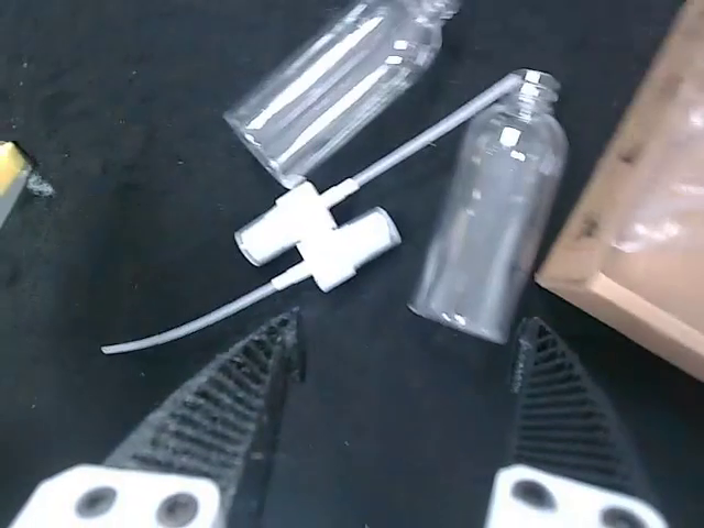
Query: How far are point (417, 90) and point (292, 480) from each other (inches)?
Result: 7.5 in
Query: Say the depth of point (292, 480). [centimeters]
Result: 23.3 cm
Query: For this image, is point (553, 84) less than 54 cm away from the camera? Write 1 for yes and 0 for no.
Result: 1
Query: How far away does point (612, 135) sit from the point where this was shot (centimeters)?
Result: 23.2 cm
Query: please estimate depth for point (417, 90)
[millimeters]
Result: 233 mm
